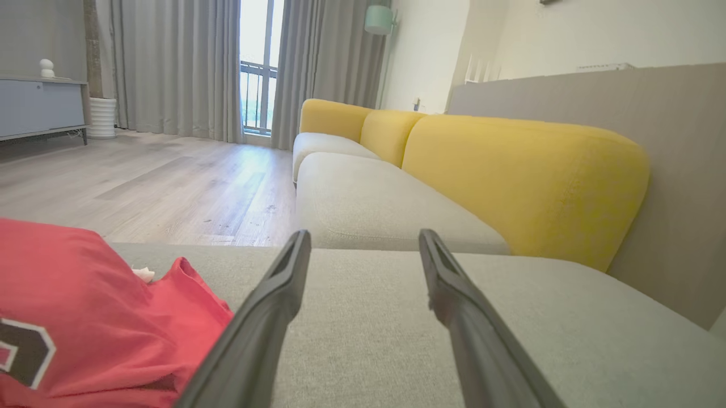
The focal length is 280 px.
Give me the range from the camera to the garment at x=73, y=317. Approximately 161 mm
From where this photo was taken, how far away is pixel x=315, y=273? Approximately 373 mm
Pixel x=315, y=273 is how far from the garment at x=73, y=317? Approximately 242 mm
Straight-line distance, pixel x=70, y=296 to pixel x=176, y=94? Approximately 3749 mm
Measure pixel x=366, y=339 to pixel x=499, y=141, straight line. Approximately 884 mm
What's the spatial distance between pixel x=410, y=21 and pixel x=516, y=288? Approximately 2919 mm
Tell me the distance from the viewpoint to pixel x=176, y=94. Approximately 3052 mm
